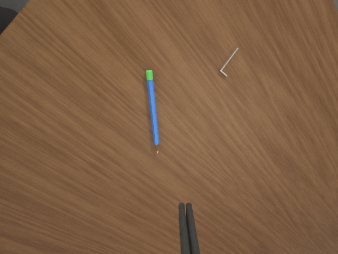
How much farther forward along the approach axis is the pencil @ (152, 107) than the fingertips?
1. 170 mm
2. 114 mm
1
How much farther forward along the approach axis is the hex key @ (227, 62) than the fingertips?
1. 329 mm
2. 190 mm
2
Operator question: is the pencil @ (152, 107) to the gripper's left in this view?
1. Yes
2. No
1
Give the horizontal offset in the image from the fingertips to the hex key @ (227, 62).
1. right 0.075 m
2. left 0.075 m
1
